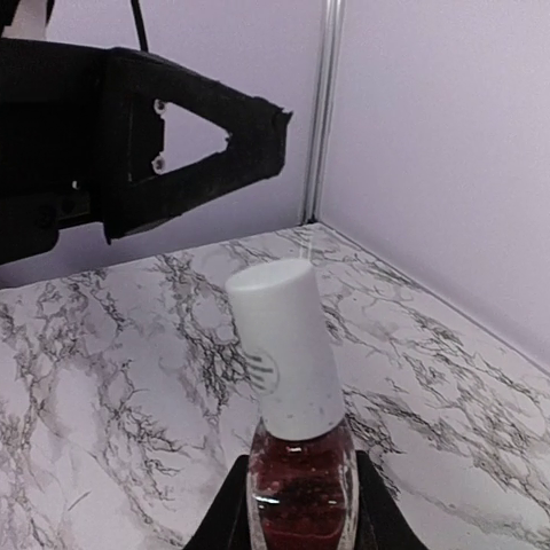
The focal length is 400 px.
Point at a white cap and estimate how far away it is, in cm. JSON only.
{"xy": [274, 297], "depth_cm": 6.1}
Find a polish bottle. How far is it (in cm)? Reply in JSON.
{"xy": [301, 470], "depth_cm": 6.6}
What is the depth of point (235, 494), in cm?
7.0
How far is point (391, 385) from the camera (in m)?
0.46
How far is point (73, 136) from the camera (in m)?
0.12
